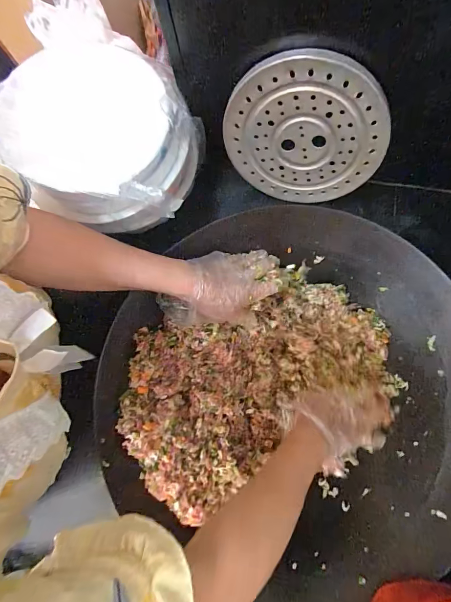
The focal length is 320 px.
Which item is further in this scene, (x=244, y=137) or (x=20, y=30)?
(x=20, y=30)

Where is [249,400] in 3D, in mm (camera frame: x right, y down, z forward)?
(40, 154, 501)

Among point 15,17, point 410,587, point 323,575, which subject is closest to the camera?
point 410,587

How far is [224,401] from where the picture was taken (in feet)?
1.576

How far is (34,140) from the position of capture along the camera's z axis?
38.1cm

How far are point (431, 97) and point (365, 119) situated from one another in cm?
7.2

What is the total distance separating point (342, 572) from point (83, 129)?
0.643 meters

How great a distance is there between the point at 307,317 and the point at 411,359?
0.180 meters

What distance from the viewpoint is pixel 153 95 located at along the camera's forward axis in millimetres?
381

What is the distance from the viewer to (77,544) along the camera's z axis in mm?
267

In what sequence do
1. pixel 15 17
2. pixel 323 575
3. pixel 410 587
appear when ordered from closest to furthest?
pixel 410 587 → pixel 323 575 → pixel 15 17

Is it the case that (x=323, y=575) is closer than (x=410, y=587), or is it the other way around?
(x=410, y=587)

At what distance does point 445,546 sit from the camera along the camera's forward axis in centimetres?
38.9

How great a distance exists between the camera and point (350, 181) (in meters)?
0.445

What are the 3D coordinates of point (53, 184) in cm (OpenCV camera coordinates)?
(-18.5, -12.8, 37.4)

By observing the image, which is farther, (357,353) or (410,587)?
(357,353)

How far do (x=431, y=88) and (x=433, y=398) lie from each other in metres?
0.421

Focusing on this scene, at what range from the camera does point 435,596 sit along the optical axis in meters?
0.339

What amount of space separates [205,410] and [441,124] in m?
0.473

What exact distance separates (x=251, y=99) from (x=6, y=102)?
0.290 meters

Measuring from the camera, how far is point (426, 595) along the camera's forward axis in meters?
0.342

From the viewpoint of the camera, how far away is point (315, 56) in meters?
0.320

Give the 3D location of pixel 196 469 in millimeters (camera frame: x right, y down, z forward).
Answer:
(-38, 235, 461)
